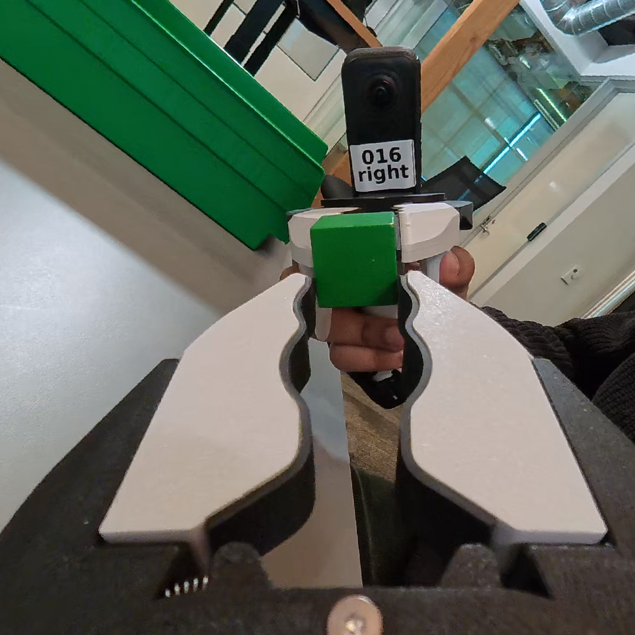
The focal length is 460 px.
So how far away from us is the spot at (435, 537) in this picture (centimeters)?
The spot at (435, 537) is at a depth of 7.3 cm.
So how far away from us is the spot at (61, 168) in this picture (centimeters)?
The spot at (61, 168) is at a depth of 32.0 cm.
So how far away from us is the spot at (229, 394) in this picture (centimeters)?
The spot at (229, 394) is at a depth of 8.7 cm.
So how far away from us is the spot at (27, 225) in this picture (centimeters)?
The spot at (27, 225) is at a depth of 25.6 cm.
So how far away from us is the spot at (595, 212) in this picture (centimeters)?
The spot at (595, 212) is at a depth of 280.9 cm.
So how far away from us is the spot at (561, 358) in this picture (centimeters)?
The spot at (561, 358) is at a depth of 38.0 cm.
